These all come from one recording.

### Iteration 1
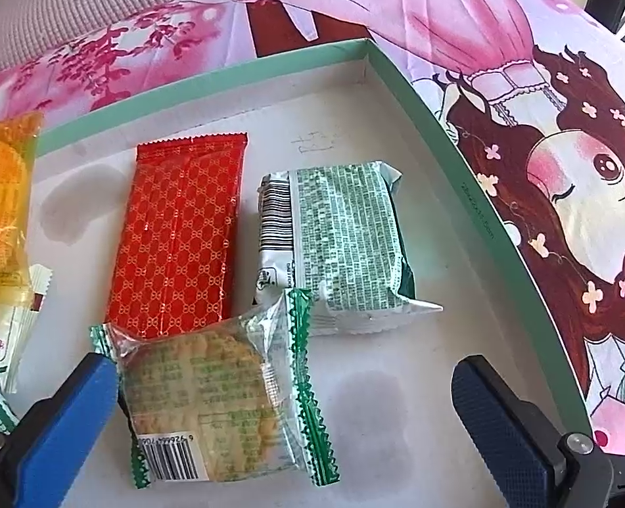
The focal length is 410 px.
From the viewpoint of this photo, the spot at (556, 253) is 0.168 meters away.

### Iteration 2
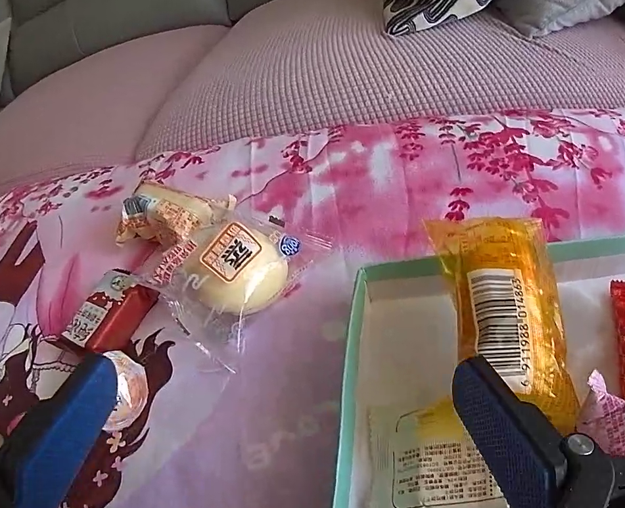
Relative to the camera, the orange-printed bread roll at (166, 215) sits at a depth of 0.268 meters.
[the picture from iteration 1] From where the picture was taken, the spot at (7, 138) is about 0.158 meters away.
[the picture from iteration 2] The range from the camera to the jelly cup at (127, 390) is 0.215 meters.

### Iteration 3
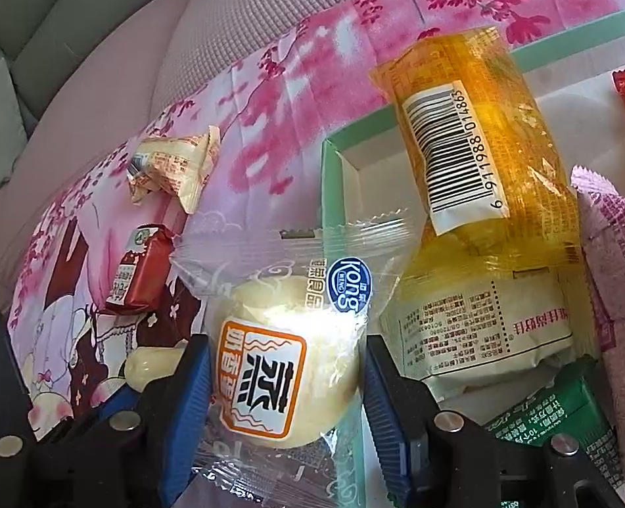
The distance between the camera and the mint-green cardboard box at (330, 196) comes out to 0.188 meters.
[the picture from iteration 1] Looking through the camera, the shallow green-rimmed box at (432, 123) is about 0.173 meters away.
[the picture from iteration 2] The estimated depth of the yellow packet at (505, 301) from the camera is 0.148 meters.
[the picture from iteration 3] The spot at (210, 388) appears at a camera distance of 0.106 meters.
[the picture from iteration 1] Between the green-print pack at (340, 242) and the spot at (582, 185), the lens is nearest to the green-print pack at (340, 242).
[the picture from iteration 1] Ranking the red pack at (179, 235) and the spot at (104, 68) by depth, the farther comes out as the spot at (104, 68).
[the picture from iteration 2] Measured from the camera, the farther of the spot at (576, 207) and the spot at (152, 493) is the spot at (576, 207).
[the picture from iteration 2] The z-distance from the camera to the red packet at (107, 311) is 0.246 meters.
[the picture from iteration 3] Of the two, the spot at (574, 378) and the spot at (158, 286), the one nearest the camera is the spot at (574, 378).
